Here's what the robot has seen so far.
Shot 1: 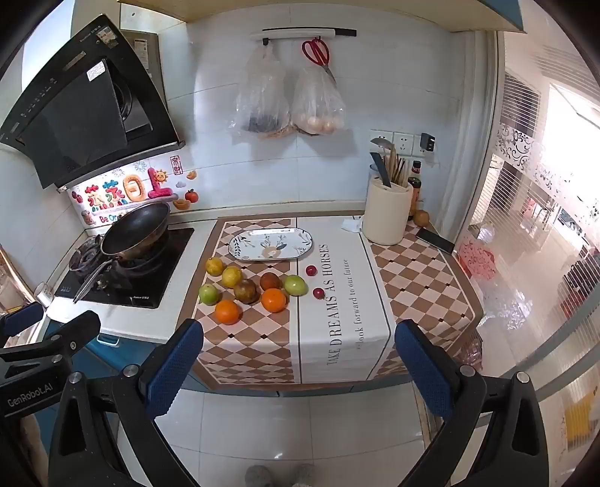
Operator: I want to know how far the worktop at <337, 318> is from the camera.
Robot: About 22.1 inches.
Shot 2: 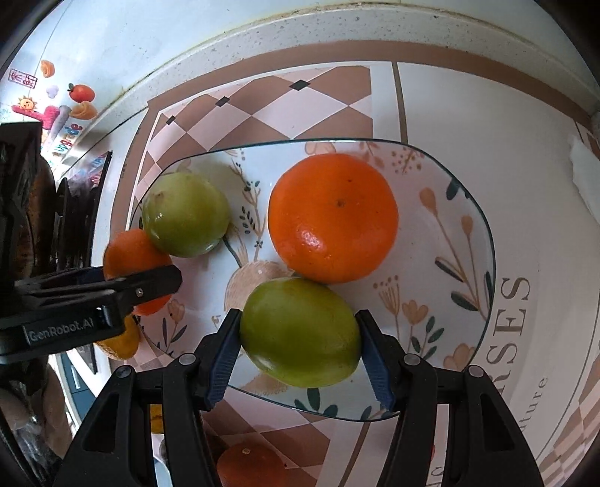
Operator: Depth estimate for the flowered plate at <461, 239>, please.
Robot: About 4.0 inches.
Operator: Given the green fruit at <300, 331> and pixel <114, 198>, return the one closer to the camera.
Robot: The green fruit at <300, 331>.
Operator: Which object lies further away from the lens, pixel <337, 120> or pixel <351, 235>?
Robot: Pixel <337, 120>.
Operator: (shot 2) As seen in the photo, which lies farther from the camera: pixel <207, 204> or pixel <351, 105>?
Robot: Pixel <351, 105>.
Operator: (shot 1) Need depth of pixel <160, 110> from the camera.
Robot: About 20.3 inches.
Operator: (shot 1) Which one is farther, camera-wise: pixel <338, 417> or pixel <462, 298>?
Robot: Pixel <338, 417>.
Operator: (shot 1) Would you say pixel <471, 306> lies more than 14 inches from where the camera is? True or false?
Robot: True.
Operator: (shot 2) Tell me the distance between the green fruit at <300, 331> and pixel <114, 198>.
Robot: About 12.4 inches.
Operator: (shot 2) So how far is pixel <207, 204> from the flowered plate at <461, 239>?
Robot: About 5.6 inches.
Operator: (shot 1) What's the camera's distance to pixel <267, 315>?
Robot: About 22.7 inches.
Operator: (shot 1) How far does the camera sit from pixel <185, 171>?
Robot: About 31.1 inches.
